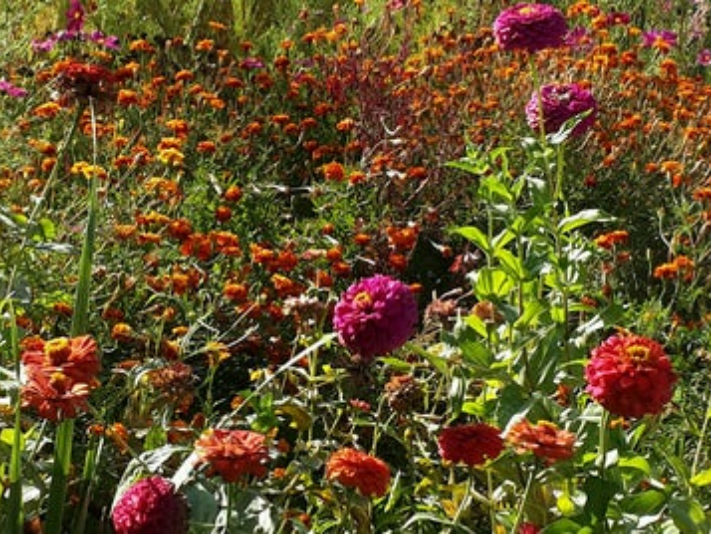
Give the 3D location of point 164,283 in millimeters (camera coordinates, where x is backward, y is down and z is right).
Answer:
(-2727, 30, -340)

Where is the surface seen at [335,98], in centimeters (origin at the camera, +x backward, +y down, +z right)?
(-432, -47, -6)

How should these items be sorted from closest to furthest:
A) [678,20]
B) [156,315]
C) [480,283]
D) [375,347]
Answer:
[375,347] < [480,283] < [156,315] < [678,20]

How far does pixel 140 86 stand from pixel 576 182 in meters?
1.20

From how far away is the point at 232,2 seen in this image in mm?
5660

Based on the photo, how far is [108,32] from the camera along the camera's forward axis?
5420mm

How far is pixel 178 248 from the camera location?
2.97 metres

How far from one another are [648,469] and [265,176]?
6.83 feet

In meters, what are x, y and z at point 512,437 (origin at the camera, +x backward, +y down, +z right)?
(-1.73, 0.19, 0.18)

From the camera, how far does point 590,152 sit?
161 inches

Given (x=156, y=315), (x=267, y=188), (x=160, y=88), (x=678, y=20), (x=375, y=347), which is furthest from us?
(x=678, y=20)

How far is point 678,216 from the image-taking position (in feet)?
11.3

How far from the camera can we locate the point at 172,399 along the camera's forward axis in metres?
2.09

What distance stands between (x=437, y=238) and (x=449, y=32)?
1.16m

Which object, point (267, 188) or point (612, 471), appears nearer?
point (612, 471)

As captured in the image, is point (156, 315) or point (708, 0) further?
point (708, 0)

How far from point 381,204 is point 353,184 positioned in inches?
10.6

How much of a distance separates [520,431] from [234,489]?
36cm

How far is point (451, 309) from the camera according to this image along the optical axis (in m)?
2.31

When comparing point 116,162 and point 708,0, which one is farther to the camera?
point 708,0

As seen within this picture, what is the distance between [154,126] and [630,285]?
4.52 ft

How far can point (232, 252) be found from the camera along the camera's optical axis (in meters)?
2.70

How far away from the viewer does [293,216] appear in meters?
3.73
